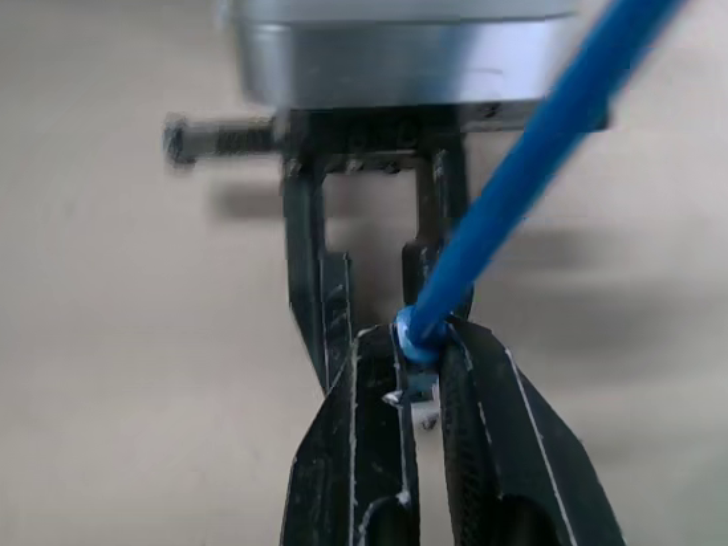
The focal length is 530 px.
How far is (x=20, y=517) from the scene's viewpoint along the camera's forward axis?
0.121 meters

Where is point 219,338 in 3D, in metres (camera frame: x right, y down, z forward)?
(-0.039, 0.018, 0.142)

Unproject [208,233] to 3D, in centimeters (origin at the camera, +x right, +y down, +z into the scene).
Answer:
(-4.5, -1.1, 15.2)

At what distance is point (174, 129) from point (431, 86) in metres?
0.069

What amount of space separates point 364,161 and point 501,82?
4.2 centimetres

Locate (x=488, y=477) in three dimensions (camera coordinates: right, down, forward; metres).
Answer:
(0.015, 0.024, 0.060)

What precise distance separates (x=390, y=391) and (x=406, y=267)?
0.069 meters

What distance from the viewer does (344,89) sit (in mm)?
100

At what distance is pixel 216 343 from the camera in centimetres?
14.2

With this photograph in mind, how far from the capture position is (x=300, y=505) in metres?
0.060

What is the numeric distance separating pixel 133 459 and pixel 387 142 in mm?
100

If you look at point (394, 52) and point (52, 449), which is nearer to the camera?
point (394, 52)

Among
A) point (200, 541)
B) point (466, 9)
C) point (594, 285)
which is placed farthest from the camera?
point (594, 285)

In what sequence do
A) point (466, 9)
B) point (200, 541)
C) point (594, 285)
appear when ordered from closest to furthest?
point (466, 9)
point (200, 541)
point (594, 285)

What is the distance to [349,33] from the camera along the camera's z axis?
91 mm

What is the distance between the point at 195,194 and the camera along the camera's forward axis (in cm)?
15.5

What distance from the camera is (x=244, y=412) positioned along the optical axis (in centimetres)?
13.6

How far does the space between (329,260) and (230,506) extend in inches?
2.56

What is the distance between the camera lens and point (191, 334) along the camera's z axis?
0.142 m

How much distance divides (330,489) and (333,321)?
0.223 feet

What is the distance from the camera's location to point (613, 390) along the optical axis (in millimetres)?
145
